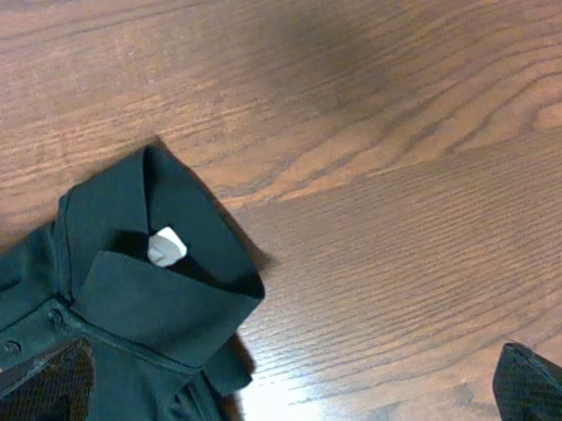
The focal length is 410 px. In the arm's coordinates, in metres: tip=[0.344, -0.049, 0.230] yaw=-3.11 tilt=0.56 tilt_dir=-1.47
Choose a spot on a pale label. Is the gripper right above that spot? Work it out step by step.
Pale label: pixel (162, 246)
Spot straight below the gripper: (306, 305)
Gap right in the image ≈ -0.112 m
Gap up in the image ≈ 0.045 m
Image right, in the arm's axes = (cos(yaw), sin(yaw)) = (cos(-3.11), sin(-3.11)) = (-1.000, -0.032)
Image up, in the arm's axes = (-sin(yaw), cos(yaw)) = (0.032, -1.000)
Move = gap right × image right + gap up × image up = -0.112 × (-1.000, -0.032) + 0.045 × (0.032, -1.000) = (0.113, -0.041) m
Target = tip + move = (0.344, -0.049) + (0.113, -0.041) = (0.457, -0.090) m
Length of the move = √(0.113² + (-0.041)²) = 0.120 m
Lined up (within 0.02 m)? 0.120 ≥ 0.02, so no
